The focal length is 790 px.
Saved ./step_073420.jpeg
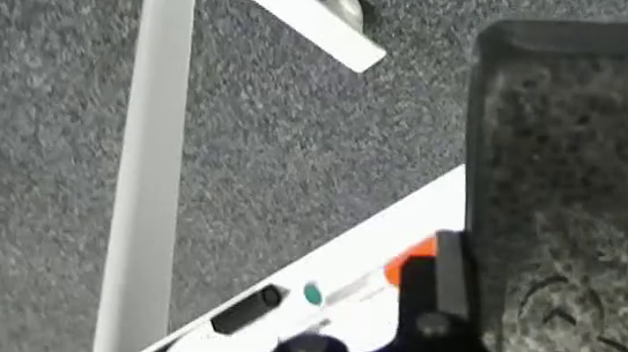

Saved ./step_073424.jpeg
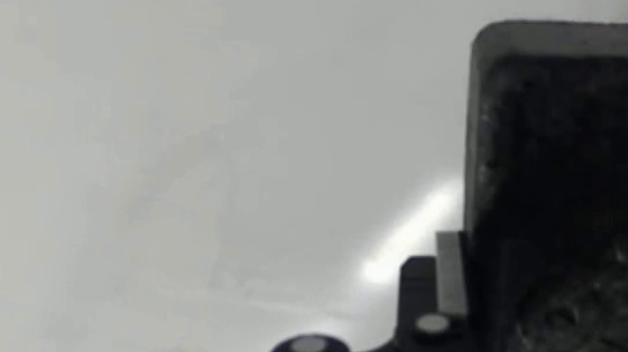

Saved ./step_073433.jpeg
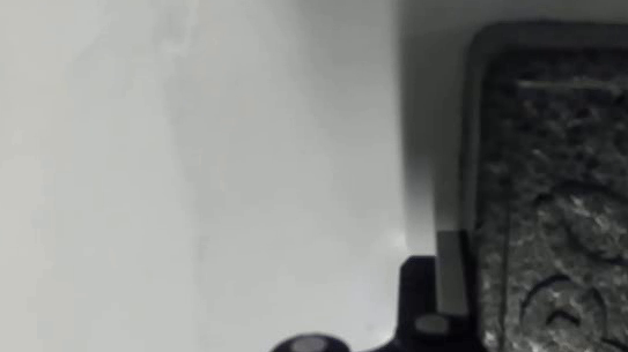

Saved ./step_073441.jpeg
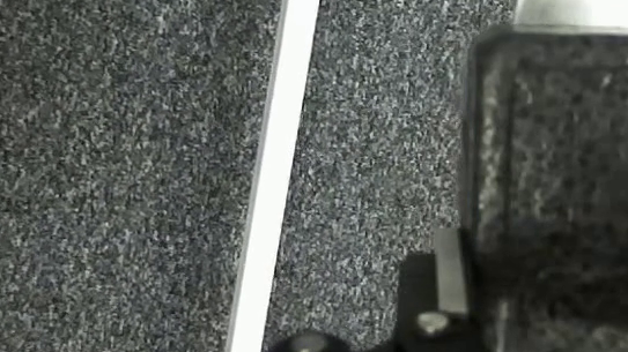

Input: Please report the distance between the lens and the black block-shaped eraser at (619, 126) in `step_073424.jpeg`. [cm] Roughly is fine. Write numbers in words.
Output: thirteen centimetres
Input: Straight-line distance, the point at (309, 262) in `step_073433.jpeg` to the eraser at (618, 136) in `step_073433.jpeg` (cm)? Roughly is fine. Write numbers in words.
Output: seven centimetres
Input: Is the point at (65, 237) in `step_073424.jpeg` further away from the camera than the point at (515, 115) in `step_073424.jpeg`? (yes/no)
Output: yes
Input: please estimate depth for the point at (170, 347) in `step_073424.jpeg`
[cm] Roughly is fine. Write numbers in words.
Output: twenty-seven centimetres
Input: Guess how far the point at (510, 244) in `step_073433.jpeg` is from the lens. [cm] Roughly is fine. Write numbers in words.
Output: fourteen centimetres
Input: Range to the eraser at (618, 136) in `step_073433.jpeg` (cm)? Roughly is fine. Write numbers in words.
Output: thirteen centimetres
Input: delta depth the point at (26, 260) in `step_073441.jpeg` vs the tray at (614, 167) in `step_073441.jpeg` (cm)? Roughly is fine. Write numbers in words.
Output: seventy-seven centimetres
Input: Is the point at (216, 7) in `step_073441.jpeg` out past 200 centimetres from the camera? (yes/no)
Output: no
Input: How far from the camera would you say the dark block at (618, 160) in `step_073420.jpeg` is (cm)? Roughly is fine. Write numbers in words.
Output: thirteen centimetres
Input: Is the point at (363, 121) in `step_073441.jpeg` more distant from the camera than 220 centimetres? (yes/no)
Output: no
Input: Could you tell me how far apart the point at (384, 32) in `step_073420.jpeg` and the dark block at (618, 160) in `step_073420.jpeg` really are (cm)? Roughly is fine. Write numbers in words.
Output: one hundred twenty-three centimetres
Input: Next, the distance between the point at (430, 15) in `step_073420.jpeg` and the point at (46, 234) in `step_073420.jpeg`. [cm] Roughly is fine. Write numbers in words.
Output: ninety-six centimetres
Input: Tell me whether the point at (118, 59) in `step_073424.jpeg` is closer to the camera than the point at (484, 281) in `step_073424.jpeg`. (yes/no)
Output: no
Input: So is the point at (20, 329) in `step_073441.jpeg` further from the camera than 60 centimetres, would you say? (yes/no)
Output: yes
